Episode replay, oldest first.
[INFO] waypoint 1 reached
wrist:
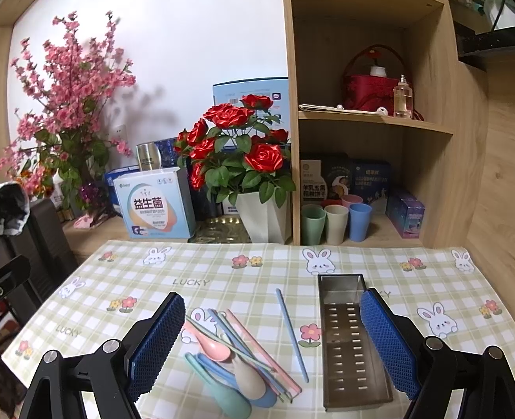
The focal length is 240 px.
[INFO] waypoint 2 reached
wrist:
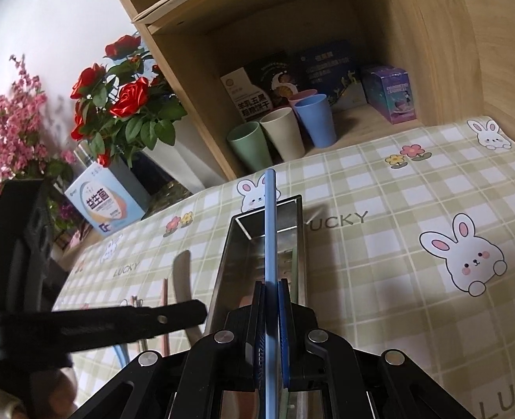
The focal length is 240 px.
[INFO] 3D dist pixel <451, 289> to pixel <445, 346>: 5 cm.
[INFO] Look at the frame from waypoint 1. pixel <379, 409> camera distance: 22 cm.
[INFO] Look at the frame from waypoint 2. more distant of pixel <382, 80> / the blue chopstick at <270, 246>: Pixel <382, 80>.
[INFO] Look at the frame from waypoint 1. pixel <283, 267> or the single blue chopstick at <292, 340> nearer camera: The single blue chopstick at <292, 340>.
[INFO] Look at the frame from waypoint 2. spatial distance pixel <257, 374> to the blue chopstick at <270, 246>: 8 cm.
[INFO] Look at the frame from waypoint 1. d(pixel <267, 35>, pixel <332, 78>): 29 cm.
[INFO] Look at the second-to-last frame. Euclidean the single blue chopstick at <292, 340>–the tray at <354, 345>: 11 cm.
